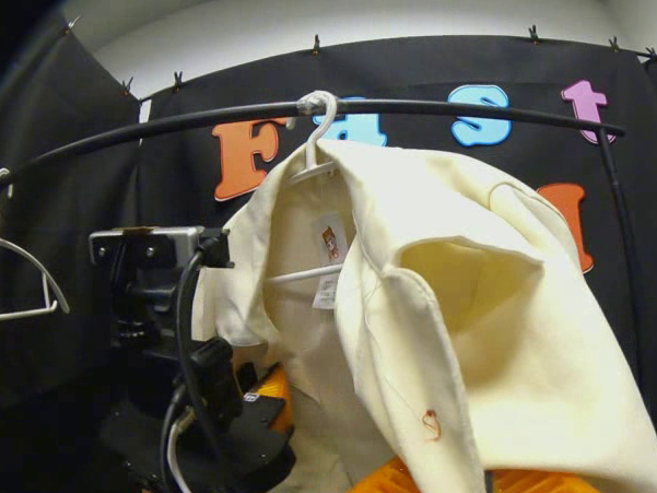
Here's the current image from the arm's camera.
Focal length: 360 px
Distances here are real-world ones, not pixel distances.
Q1. Determine the distance from pixel 478,72 to pixel 244,155.
A1. Around 0.862 meters.

Q2. How far is pixel 401,73 away from pixel 262,149?
A2. Around 0.555 meters.

Q3. Find out if pixel 644,92 is farther than 2 meters from the camera
A3. No.

Q4. So how far away from us is pixel 244,155 in this picture?
A4. Around 1.106 meters.

Q5. depth of pixel 262,149
A5. Around 1.101 meters.

Q6. Checking: how far is pixel 478,72 from my camera right now?
A6. Around 1.028 meters.

